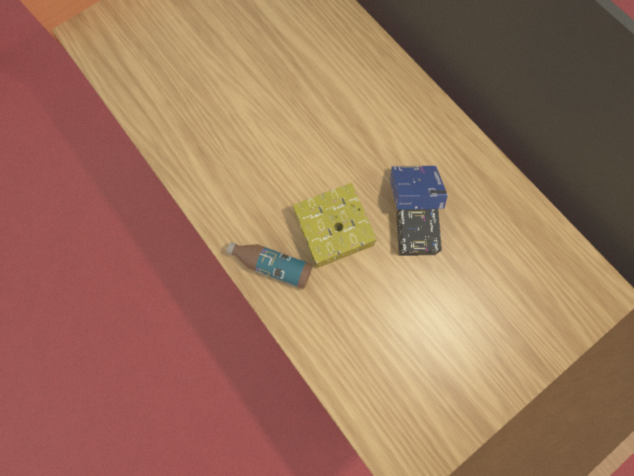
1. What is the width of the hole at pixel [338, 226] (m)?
0.02 meters
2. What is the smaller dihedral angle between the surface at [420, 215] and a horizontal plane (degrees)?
0°
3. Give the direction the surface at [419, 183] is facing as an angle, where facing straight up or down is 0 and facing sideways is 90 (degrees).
34°
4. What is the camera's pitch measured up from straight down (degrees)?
14°
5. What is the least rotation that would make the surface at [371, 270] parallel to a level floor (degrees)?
0°
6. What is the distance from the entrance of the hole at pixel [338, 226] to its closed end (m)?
0.04 meters
